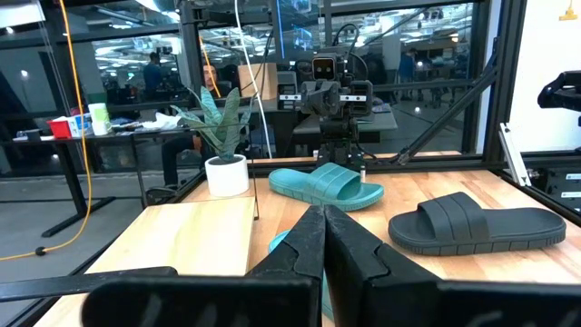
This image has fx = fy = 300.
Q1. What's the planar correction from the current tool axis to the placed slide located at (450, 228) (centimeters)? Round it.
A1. right by 20 cm, down by 16 cm

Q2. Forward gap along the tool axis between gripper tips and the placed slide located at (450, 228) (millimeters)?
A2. 248 mm

